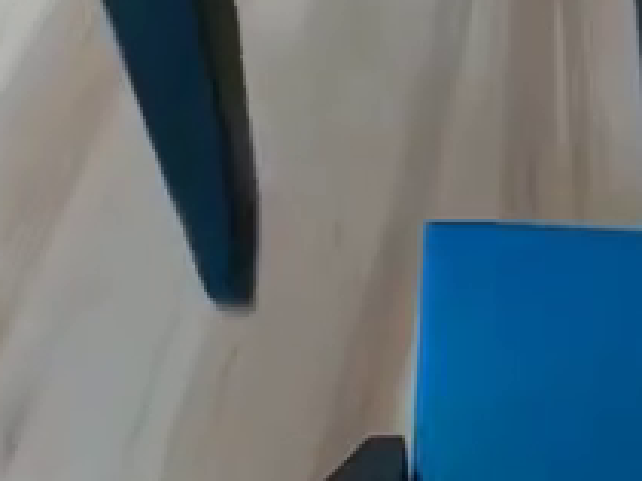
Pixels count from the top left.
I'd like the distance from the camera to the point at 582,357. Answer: 0.100 meters
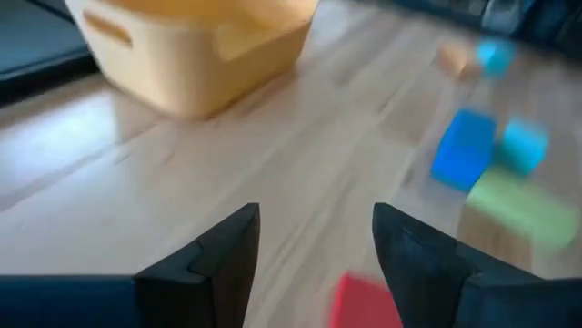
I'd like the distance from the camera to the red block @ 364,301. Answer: 0.144 meters
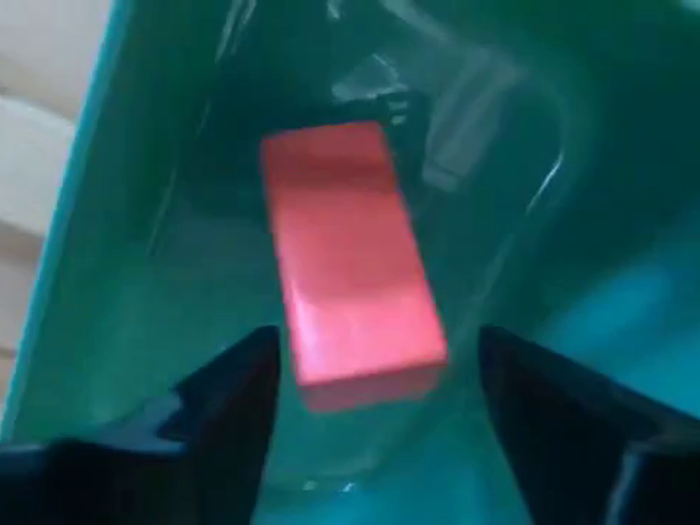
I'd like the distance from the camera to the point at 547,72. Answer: 0.141 meters
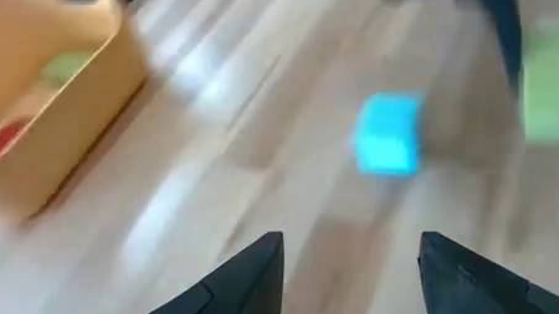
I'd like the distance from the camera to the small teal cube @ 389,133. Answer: 0.201 meters
